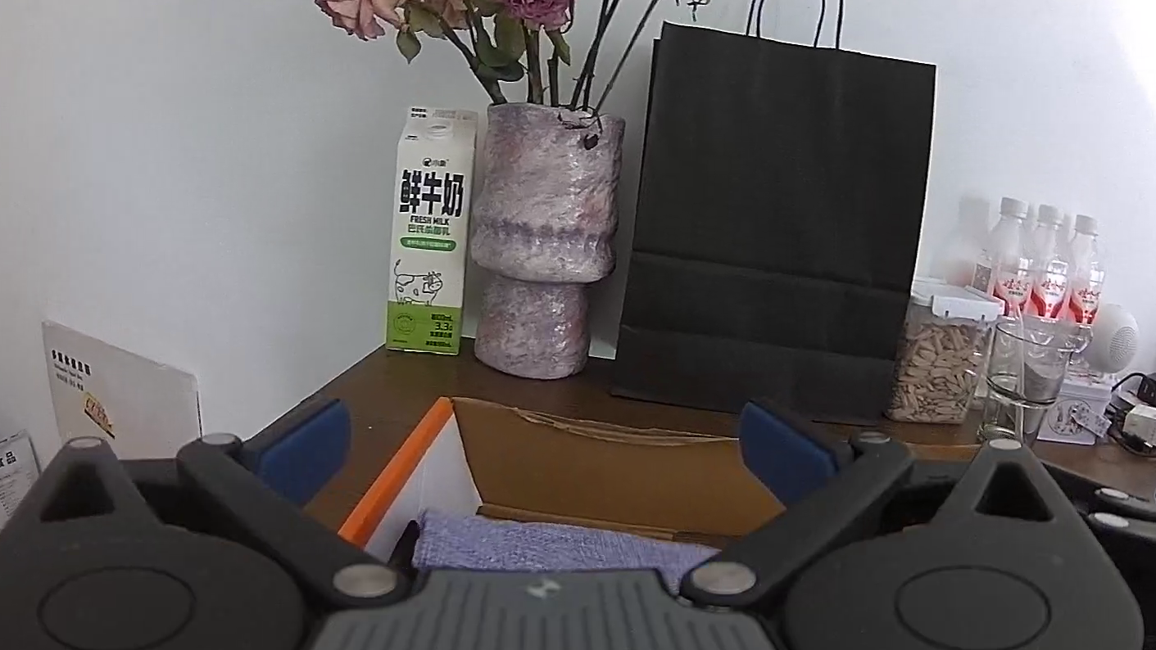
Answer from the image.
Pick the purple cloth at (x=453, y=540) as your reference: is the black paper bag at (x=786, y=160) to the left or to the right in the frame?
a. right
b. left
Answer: a
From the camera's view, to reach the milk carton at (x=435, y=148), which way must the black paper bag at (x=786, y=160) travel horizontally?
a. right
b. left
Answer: b
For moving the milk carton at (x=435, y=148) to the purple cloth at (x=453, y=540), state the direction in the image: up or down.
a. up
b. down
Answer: b
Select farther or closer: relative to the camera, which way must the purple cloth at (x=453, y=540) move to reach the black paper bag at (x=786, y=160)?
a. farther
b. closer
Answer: a
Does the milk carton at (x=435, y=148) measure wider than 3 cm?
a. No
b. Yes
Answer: b
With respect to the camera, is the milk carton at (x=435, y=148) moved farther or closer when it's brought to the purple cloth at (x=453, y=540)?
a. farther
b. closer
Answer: b
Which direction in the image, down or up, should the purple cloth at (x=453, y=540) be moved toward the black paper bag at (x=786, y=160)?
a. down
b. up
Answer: b
